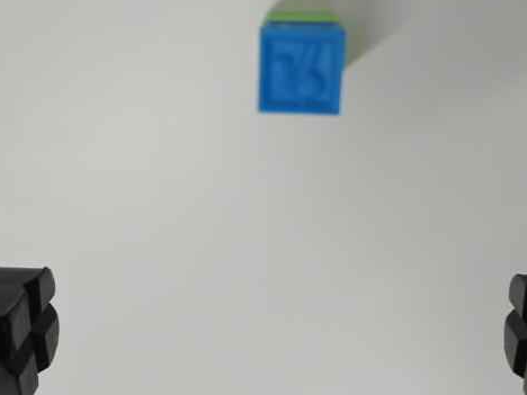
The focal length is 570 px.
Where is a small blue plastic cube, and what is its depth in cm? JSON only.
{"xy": [301, 52], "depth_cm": 35.6}
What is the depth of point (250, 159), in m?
0.49
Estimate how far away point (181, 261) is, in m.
0.52
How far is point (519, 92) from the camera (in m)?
0.47
